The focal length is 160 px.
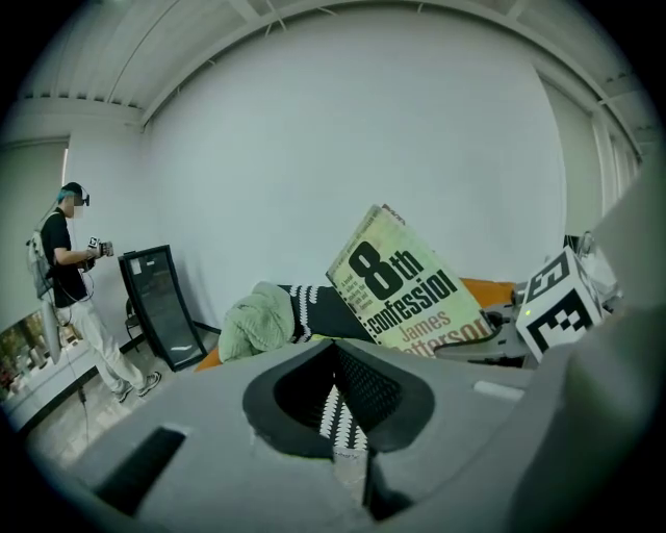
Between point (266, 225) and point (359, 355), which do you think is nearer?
point (359, 355)

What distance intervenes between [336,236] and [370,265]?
2.126 feet

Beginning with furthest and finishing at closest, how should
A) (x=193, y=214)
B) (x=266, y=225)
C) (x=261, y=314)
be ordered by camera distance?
(x=193, y=214) > (x=266, y=225) > (x=261, y=314)

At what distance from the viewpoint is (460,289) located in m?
0.15

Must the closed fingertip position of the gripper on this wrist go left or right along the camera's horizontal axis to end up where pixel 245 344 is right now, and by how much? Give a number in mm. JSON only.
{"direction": "left", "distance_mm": 409}

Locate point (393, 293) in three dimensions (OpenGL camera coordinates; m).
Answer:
(0.085, -0.042, -0.209)

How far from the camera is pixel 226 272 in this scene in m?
1.11

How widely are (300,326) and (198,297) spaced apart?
4.161 ft

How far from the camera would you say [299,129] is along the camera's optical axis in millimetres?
732

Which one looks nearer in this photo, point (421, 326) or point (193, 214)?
point (421, 326)

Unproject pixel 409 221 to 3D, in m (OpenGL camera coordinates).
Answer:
(0.394, 0.218, -0.753)

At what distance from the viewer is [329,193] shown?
0.80m

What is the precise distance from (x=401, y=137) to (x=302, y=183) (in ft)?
1.92

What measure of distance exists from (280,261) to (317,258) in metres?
0.25

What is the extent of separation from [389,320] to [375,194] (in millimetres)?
703

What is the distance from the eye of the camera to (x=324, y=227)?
85.5 cm

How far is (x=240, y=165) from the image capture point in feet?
2.81

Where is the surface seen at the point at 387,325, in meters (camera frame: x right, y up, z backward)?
(0.085, -0.097, -0.229)

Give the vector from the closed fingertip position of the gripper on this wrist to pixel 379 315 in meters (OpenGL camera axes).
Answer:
(0.065, -0.030, -0.127)

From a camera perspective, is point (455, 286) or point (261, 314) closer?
point (455, 286)

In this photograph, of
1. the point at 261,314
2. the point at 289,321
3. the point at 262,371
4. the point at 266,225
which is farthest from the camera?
the point at 266,225

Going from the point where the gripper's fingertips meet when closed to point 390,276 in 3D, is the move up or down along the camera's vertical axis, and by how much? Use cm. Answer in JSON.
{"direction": "up", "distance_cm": 3.6}

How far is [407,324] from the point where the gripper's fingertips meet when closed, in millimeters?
141

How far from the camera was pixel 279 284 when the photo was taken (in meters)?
1.01

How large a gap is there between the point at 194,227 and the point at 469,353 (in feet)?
5.65

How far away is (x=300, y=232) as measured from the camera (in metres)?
0.89

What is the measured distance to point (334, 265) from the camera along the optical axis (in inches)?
10.90
